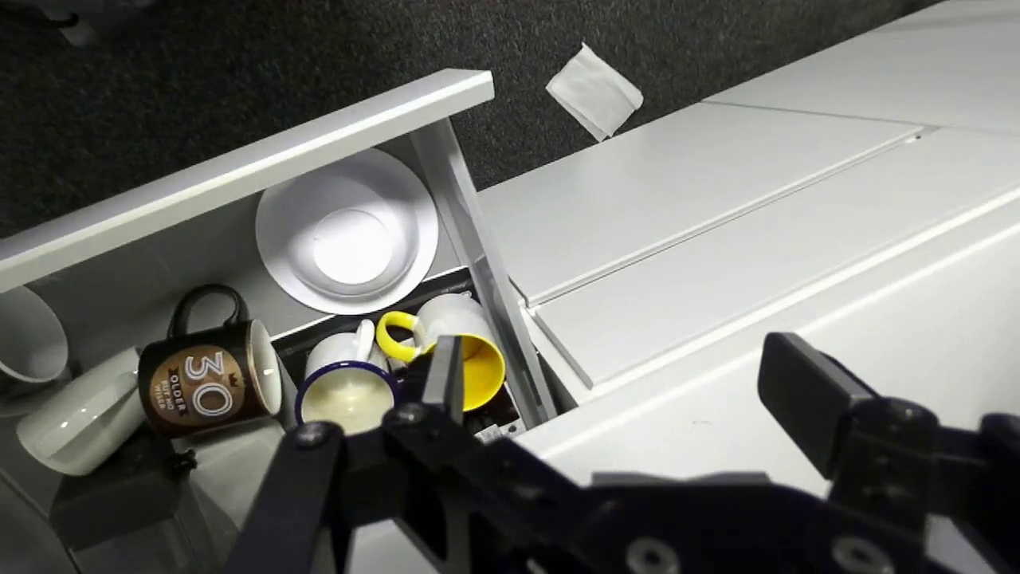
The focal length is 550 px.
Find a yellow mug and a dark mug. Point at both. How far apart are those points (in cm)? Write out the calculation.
Yellow mug: pixel (451, 316), depth ≈ 52.6 cm
Dark mug: pixel (210, 387), depth ≈ 45.2 cm
Difference in the image plane ≈ 20.0 cm
Depth difference = 52.6 - 45.2 = 7.4 cm
Total distance = √(difference in the image plane² + depth difference²) = √(20.0² + 7.4²) = 21.3 cm
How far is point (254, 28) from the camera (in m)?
1.038
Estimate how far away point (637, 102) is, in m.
1.297
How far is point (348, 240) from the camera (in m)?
0.479
